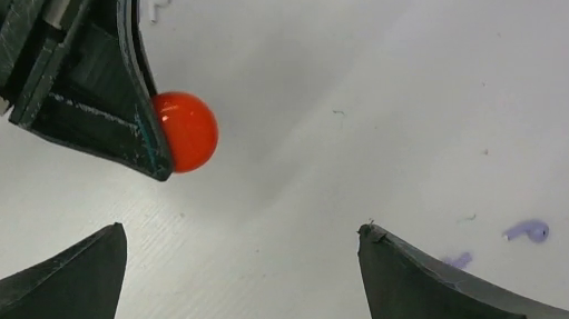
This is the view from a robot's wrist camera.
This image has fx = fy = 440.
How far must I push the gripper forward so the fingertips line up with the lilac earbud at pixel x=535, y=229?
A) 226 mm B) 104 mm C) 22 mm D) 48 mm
B)
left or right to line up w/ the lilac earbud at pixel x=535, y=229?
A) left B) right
B)
